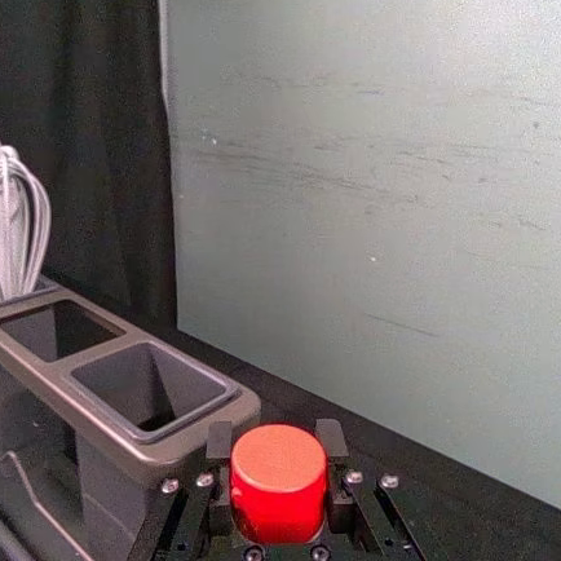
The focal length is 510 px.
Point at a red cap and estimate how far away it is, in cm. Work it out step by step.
Position in the image: (277, 482)
Edges: (230, 484), (328, 484)
Size in the image = 328 - 230 = 98 px
True size ≈ 2.6 cm
Depth = focal length · true size / size in the image = 510 · 2.6 / 98 = 13.5 cm
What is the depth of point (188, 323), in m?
1.080
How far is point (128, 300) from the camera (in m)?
1.054
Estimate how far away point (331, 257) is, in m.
0.802
